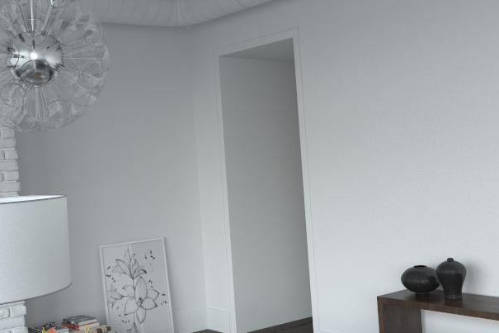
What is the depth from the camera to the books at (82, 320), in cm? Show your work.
Edge pixels: (61, 323), (96, 318)
True size parallel to the image plane ≈ 26.7 cm
Size in the image = √((96 − 61)² + (323 − 318)²) = 35 px
Focal length ≈ 730 px
Distance = focal length × true size / size in the image = 730 × 26.7 / 35 = 556.9 cm
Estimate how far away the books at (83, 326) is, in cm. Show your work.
Edge pixels: (62, 326), (100, 324)
True size parallel to the image plane ≈ 29.1 cm
Size in the image = √((100 − 62)² + (326 − 324)²) = 38 px
Distance = focal length × true size / size in the image = 730 × 29.1 / 38 = 559.0 cm
